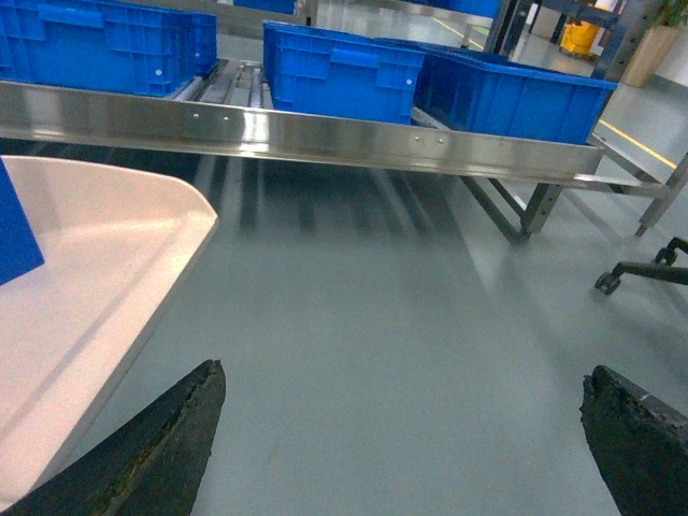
The approach depth from the fingertips to the large blue plastic crate seen at (x=19, y=253) is about 14 centimeters.
With the gripper as reference, the large blue plastic crate seen at (x=19, y=253) sits to the left.
